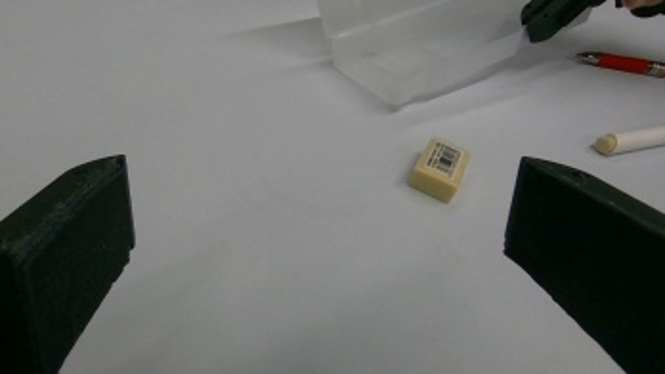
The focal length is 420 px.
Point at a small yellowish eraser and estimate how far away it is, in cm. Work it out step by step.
Location: (436, 176)
Edge pixels: (419, 158), (461, 179)
Span in pixels = √((461 - 419)² + (179 - 158)²) = 47 px
Actual span ≈ 2.3 cm
Distance = focal length × actual span / span in pixels = 420 × 2.3 / 47 = 20.6 cm
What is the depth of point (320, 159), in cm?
22.9
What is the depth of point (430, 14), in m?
0.343
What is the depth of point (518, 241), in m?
0.091
